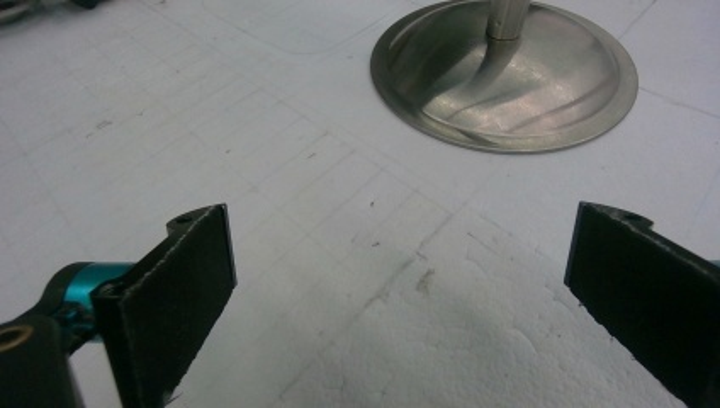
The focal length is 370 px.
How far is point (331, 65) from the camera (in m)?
0.225
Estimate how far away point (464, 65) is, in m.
0.205
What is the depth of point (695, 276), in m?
0.061
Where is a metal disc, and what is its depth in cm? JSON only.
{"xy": [530, 94], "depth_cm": 19.1}
